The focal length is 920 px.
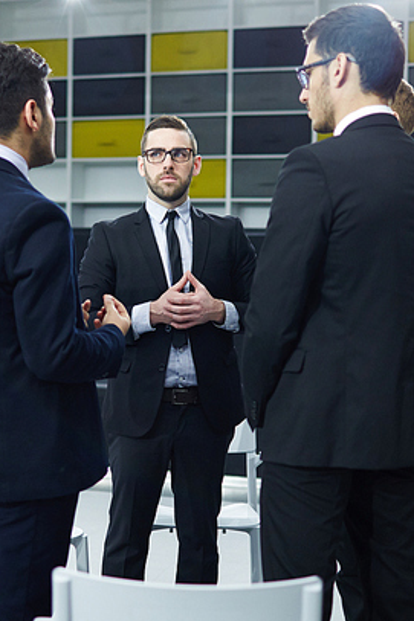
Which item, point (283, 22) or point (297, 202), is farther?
point (283, 22)

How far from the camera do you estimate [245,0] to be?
808 cm

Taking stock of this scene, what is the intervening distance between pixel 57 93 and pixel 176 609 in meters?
7.42

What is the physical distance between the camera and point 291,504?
1.77 metres

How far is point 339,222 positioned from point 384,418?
0.37 meters

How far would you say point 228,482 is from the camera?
512cm

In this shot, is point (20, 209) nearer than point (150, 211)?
Yes

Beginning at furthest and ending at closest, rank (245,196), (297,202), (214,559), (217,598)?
(245,196) → (214,559) → (297,202) → (217,598)

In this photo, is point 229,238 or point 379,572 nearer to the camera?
point 379,572

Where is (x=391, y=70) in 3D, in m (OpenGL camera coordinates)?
(0.35, 0.46, -1.82)

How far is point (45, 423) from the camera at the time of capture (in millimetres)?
1847

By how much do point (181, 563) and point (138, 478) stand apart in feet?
0.92

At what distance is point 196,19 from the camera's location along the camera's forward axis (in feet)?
27.0

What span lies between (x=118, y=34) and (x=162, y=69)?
659mm

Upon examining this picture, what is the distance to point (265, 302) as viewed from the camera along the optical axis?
175 cm

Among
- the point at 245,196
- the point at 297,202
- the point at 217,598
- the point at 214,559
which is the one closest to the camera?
the point at 217,598

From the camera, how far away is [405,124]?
2421 millimetres

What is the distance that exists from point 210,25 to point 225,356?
6217mm

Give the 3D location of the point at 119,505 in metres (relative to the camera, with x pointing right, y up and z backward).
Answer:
(-0.23, -0.53, -2.45)

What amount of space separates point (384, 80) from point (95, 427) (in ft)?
3.00

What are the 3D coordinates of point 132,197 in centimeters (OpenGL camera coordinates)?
(-68, 102, -836)

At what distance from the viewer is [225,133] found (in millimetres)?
7837

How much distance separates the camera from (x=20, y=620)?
73.2 inches
